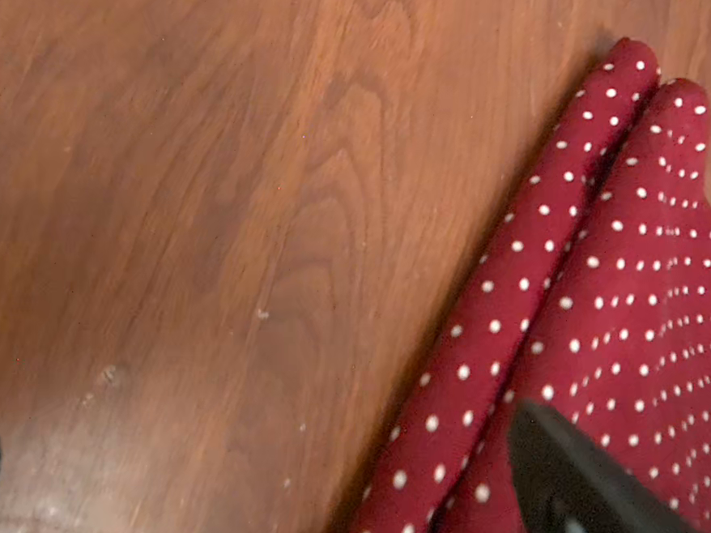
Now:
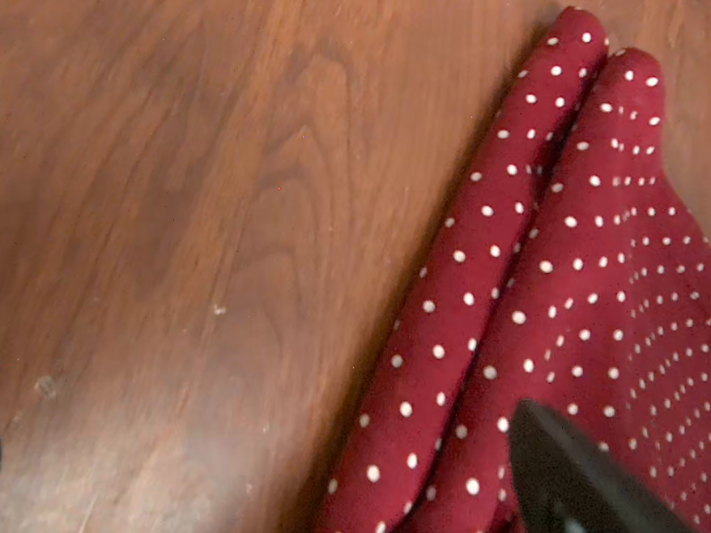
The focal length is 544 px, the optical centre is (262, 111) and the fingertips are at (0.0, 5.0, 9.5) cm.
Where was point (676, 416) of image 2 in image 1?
out of view
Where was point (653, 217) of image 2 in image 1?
[694, 239]
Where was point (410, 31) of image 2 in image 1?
[439, 63]
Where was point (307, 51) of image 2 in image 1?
[345, 80]
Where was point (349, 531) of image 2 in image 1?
[379, 527]
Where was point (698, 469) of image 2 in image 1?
out of view
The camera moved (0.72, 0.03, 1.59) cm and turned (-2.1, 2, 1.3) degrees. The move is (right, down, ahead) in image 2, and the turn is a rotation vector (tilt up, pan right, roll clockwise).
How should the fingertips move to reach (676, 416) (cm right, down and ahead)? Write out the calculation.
In image 1: out of view, so can't triangulate
Depth by eye ~ 22.0 cm
Right of the camera ~ 16.8 cm
Down from the camera ~ 11.6 cm
Offset = (right, down, depth) - fingertips = (16.8, 11.6, 22.0) - (0.0, 5.0, 9.5) = (16.8, 6.6, 12.5) cm
Between the fingers? no
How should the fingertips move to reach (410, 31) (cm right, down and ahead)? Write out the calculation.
In image 1: (439, 63)
Lens distortion: small
Without the rotation = (439, 63) rotated by (2.1, -2, -1.3) degrees = (418, 40)
Shift in y = 40 - 31 = 9 px, too small to triangulate
Depth by eye ~ 18.4 cm
Right of the camera ~ 5.0 cm
Down from the camera ~ -2.5 cm
Offset = (right, down, depth) - fingertips = (5.0, -2.5, 18.4) - (0.0, 5.0, 9.5) = (5.0, -7.5, 8.9) cm
Between the fingers? no
